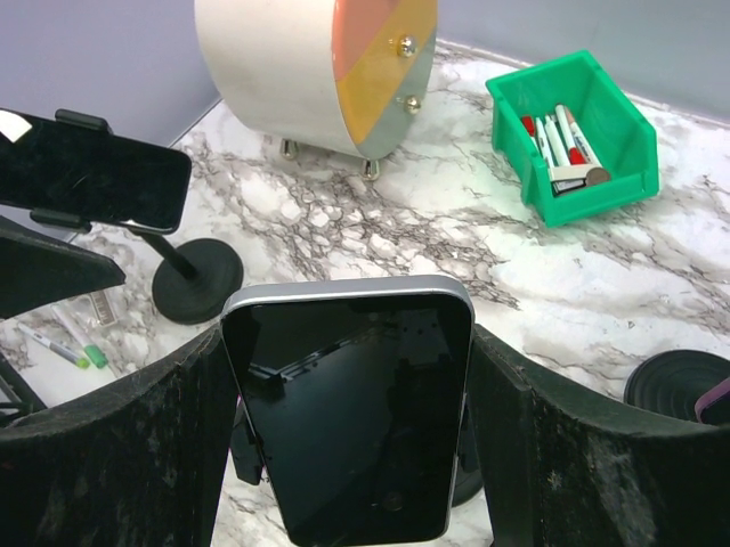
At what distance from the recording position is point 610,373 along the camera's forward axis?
408 mm

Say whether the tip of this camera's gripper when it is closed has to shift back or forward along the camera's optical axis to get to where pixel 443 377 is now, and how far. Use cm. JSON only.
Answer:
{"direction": "back", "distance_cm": 1.9}

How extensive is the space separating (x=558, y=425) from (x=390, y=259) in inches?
17.24

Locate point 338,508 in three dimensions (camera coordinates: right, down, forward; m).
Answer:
(-0.011, 0.084, 0.161)

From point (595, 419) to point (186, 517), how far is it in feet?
0.292

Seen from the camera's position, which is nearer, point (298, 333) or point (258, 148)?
point (298, 333)

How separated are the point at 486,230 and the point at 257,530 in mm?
379

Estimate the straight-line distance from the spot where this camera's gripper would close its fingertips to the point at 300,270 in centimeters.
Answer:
38.1

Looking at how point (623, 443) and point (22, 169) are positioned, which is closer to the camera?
point (623, 443)

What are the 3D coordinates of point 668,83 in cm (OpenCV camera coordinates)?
(36.3, -23.3, 53.3)

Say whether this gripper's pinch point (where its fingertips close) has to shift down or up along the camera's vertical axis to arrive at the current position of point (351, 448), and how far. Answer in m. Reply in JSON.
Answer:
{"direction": "down", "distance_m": 0.037}

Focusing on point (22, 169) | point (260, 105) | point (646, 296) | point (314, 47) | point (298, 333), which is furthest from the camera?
point (260, 105)

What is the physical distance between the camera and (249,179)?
60.8cm

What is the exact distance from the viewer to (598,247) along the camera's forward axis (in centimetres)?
47.0

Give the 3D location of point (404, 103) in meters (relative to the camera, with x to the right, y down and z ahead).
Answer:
(0.043, -0.206, 0.530)

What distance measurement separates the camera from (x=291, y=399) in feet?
0.442

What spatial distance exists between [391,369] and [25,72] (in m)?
0.642

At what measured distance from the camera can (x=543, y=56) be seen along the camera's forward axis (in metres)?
0.606

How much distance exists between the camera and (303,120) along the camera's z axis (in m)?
0.473

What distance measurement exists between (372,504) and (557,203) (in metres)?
0.381

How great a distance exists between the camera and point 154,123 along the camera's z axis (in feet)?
2.257

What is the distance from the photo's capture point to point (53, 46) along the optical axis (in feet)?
1.775

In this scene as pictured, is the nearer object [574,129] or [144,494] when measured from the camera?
[144,494]

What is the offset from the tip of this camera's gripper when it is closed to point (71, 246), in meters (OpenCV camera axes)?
(-0.127, -0.033, 0.049)

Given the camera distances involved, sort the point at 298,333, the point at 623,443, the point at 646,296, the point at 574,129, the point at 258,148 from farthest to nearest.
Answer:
the point at 258,148
the point at 574,129
the point at 646,296
the point at 298,333
the point at 623,443

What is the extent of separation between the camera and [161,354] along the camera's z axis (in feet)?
1.647

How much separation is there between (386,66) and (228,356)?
41.5 cm
